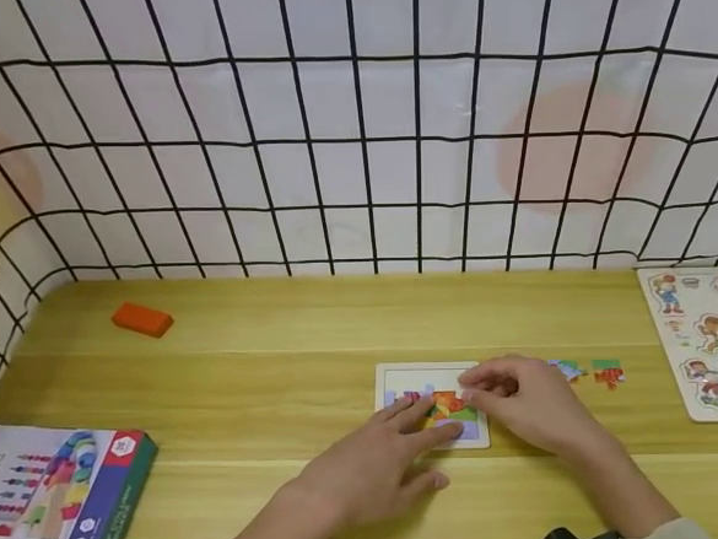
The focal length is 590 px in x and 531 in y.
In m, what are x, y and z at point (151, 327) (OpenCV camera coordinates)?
(-0.226, 0.073, 0.663)

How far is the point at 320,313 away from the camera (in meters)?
0.679

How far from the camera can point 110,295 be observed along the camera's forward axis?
0.711 m

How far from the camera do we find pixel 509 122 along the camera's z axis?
0.566 metres

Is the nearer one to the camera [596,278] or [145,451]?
[145,451]

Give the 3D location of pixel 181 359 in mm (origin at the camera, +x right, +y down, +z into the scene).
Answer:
(-186, 106, 630)

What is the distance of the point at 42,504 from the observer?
19.18 inches

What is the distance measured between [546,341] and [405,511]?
0.264 m

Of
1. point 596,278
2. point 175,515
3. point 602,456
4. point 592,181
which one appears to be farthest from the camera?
point 596,278

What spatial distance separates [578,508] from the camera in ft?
1.554

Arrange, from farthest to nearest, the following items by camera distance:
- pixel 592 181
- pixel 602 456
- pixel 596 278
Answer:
pixel 596 278 → pixel 592 181 → pixel 602 456

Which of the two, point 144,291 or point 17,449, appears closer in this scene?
point 17,449

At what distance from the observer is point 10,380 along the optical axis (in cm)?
62.9

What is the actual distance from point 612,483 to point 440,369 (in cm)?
21.8

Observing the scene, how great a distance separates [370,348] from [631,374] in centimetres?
27.2

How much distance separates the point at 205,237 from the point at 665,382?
1.729ft

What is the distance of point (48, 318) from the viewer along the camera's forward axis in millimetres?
692

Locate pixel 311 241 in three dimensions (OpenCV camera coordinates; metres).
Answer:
(-0.052, -0.033, 0.687)

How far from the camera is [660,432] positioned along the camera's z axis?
526mm

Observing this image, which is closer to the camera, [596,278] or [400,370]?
[400,370]

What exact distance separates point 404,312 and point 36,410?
0.391 m

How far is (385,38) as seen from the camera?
517 millimetres

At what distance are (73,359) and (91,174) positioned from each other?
214 millimetres
